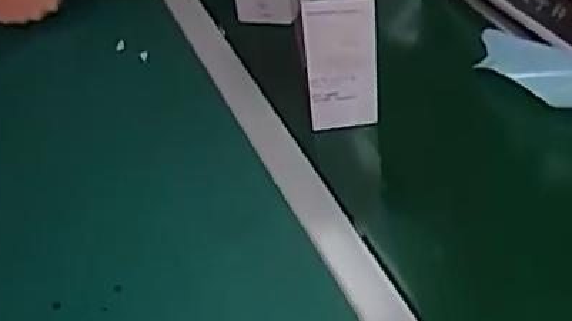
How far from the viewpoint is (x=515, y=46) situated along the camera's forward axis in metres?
0.917

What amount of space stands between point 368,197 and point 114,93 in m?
0.355

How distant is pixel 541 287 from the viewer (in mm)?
969

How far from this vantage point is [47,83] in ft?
3.568

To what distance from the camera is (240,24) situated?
3.464ft

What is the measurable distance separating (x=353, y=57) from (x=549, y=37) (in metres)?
0.254

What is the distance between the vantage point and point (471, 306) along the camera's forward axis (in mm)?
1000

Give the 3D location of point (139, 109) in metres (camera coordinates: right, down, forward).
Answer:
(-0.182, -0.065, 1.011)

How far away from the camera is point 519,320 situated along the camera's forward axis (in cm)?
98.3

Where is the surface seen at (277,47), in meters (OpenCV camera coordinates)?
(-0.011, -0.148, 1.051)

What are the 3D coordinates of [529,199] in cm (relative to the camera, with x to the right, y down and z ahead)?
(31.6, 5.0, 102.9)

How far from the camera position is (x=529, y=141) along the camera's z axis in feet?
3.241

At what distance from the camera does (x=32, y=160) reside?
3.640 feet

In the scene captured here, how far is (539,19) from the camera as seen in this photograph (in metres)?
0.908

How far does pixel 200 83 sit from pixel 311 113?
0.189 metres
